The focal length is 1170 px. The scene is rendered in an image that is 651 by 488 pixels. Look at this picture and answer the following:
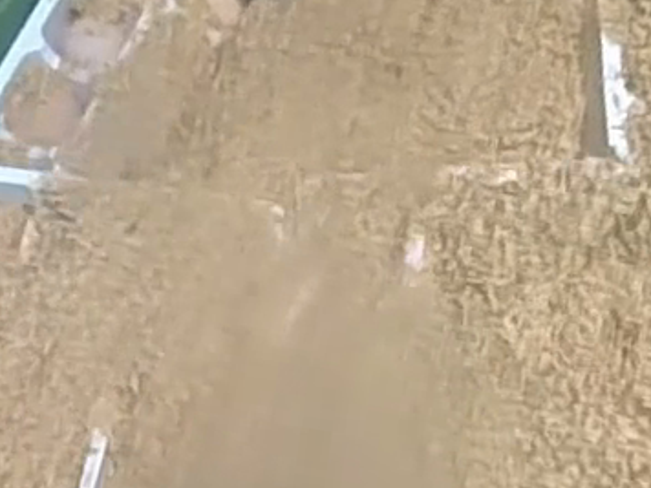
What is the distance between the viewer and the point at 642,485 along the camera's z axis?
461 millimetres

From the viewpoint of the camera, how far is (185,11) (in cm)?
71.8

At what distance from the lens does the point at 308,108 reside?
660 millimetres

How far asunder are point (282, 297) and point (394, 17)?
211 mm

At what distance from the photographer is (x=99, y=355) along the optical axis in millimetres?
519

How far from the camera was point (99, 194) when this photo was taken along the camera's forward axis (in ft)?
1.825

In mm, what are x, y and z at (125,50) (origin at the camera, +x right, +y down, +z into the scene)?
(-119, -115, 690)

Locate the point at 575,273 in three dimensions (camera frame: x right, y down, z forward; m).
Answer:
(0.101, 0.013, 0.512)

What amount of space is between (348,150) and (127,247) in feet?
0.522

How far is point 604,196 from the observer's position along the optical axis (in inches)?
20.81

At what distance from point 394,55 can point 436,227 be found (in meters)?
0.167

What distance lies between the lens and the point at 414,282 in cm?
52.8

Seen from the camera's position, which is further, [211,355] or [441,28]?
[441,28]

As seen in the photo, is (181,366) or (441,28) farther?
(441,28)

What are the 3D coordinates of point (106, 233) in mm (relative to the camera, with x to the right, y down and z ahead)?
(-104, -5, 547)

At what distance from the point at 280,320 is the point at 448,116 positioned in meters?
0.181

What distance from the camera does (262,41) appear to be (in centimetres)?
69.0

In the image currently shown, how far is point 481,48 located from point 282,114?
0.112m

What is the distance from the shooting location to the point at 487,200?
21.31 inches

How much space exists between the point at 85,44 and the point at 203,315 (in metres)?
0.245

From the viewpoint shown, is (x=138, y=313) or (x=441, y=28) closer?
(x=138, y=313)
